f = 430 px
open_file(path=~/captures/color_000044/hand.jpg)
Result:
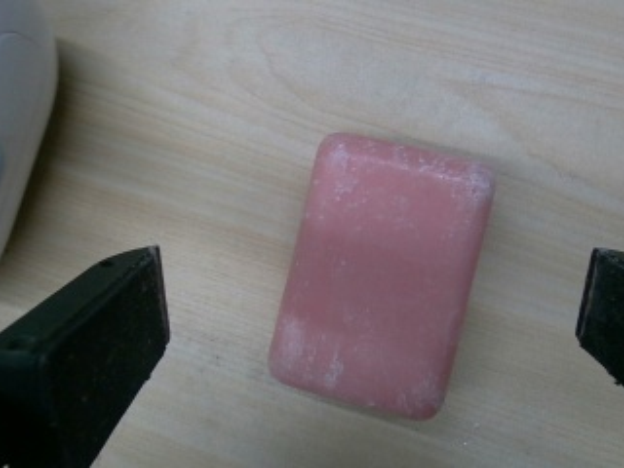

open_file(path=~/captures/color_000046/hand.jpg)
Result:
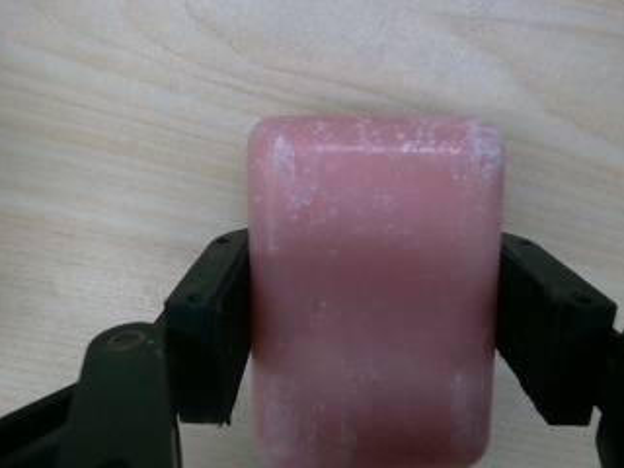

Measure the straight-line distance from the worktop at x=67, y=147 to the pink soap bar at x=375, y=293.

9.1 cm.

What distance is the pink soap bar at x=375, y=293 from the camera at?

7.5 cm.

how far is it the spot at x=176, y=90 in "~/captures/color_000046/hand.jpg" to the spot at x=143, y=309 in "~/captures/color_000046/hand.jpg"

5.9 cm.

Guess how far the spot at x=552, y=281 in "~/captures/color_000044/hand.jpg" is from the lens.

13.9 cm.

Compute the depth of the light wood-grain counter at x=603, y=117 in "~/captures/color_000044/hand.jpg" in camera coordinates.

13.7 cm.

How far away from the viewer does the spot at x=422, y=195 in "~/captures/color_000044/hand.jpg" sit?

11.8 cm.

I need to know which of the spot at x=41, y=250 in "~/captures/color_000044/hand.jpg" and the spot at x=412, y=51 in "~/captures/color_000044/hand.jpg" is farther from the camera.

The spot at x=41, y=250 in "~/captures/color_000044/hand.jpg".

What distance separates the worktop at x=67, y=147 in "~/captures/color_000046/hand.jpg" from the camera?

11.4 cm.

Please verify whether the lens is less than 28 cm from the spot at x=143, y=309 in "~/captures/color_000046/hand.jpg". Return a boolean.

True

